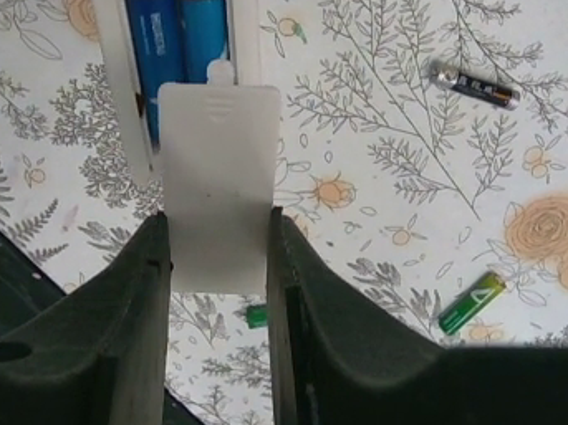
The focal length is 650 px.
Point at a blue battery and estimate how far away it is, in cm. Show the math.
Location: (151, 9)
Opposite edges: (137, 70), (183, 63)
Size in pixels = sqrt((183 - 137)**2 + (70 - 63)**2) = 47 px
Actual size ~ 1.0 cm
Distance = focal length * actual size / size in pixels = 650 * 1.0 / 47 = 13.8 cm
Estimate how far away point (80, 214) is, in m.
0.33
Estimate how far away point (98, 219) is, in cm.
33.0
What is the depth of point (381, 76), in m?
0.30
